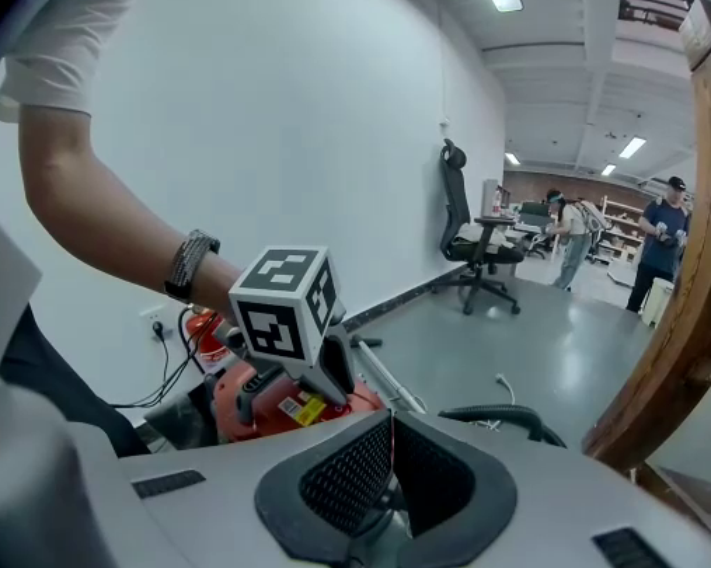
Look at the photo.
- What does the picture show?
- It shows a person's arm reaching toward a red machine in a workshop-like office, with a marker cube near the hand and two people in the background.
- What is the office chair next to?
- The office chair is next to the white wall.
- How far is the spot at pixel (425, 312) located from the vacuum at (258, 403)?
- 125.8 cm
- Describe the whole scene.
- A wide-angle view shows an arm reaching down by a white wall, with a cube covered in black-and-white markers near the hand and a red machine below it. A black office chair stands on the grey floor further along the wall. In the background, two people are standing in a bright workspace with desks and shelves.
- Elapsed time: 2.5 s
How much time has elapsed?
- 2.5 s
